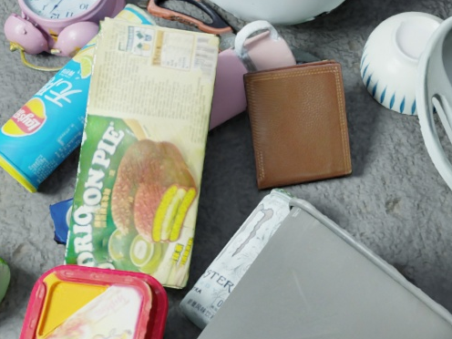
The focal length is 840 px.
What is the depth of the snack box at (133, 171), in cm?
79.0
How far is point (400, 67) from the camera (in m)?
0.867
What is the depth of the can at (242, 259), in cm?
79.5
